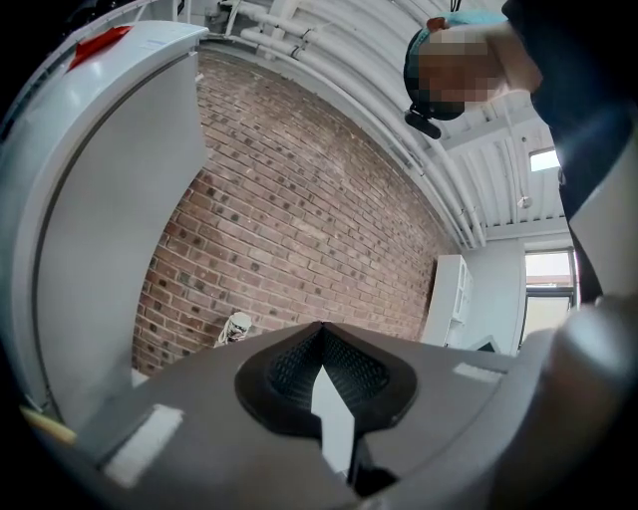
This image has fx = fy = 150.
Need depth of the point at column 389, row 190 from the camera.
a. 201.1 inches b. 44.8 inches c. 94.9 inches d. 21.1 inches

b. 44.8 inches

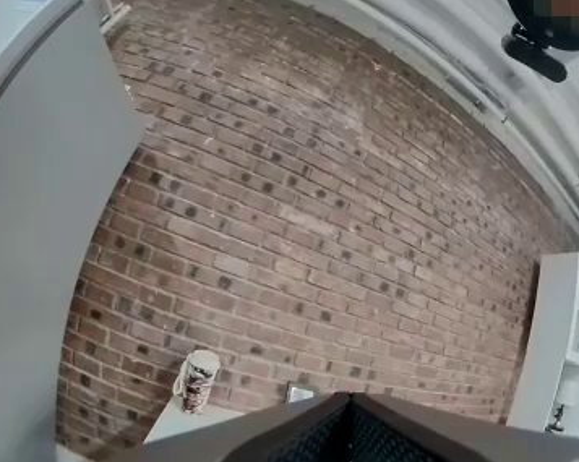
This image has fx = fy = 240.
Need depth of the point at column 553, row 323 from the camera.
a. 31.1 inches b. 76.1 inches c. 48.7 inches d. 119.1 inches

a. 31.1 inches

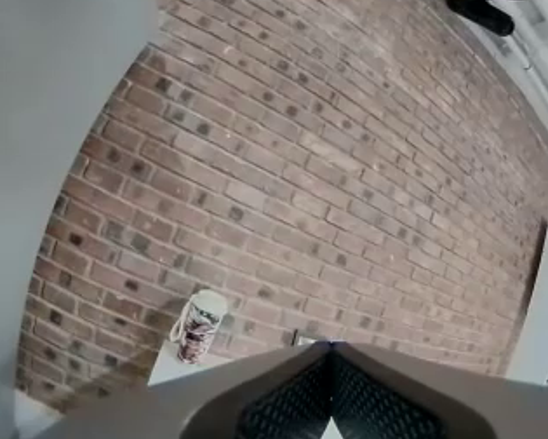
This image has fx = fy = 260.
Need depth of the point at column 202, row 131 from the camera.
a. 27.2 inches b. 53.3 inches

a. 27.2 inches

